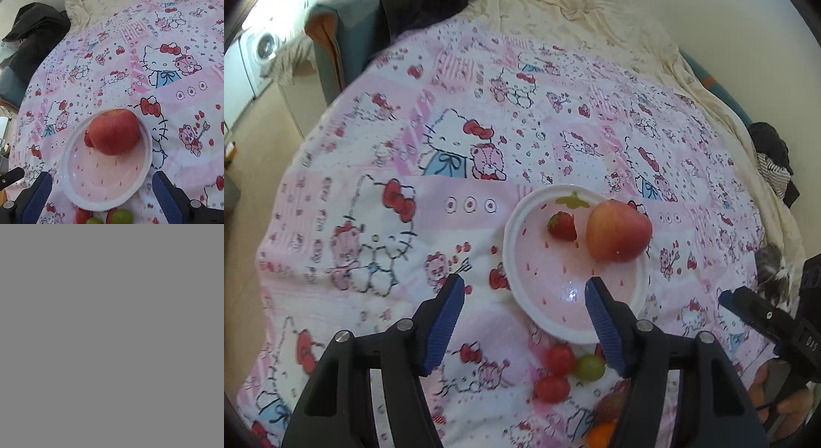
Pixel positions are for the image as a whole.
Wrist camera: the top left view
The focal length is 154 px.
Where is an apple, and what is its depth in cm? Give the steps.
Location: (114, 131)
Opposite edges: (86, 132), (140, 132)
Span in the image = 140 - 86 = 54 px
Actual span ≈ 8.8 cm
Distance from the camera = focal length · actual span / span in the image = 154 · 8.8 / 54 = 25.1 cm
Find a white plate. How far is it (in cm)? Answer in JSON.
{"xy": [143, 178], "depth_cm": 21.1}
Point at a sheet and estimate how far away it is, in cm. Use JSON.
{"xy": [220, 49], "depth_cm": 19.7}
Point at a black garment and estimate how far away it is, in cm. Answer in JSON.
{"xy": [35, 26], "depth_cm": 84.7}
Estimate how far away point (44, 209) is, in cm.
29.6
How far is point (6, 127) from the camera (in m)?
2.394
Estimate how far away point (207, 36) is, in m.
0.225
